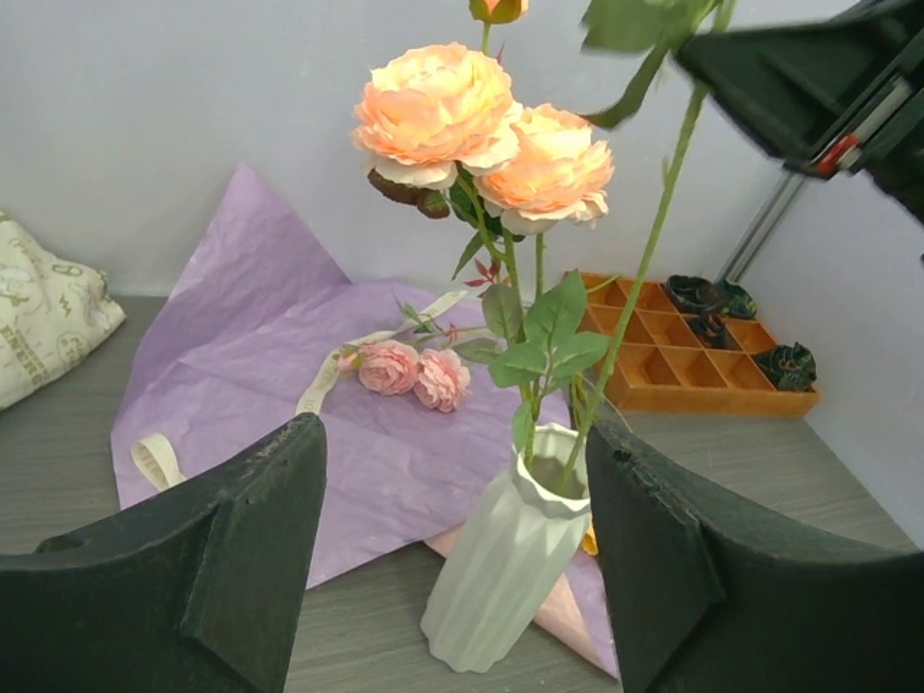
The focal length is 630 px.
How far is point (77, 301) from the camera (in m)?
0.654
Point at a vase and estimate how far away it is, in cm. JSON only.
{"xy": [508, 563], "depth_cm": 42.4}
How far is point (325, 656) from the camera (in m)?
0.505
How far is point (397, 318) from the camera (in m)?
0.843
